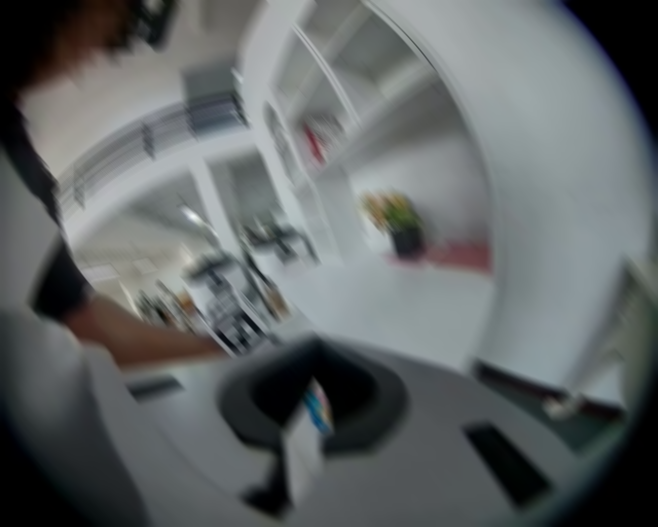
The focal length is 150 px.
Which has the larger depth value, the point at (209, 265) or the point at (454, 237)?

The point at (209, 265).

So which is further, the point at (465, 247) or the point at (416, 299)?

The point at (465, 247), it's more distant.

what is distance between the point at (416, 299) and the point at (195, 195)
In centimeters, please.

My estimate is 390.0 centimeters.

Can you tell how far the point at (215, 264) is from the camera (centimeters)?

Somewhere near 117.1 centimeters.

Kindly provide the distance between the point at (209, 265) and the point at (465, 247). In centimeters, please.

162.2 centimeters

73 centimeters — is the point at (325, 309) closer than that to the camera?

Yes

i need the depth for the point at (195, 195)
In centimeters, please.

That's 253.4 centimeters.

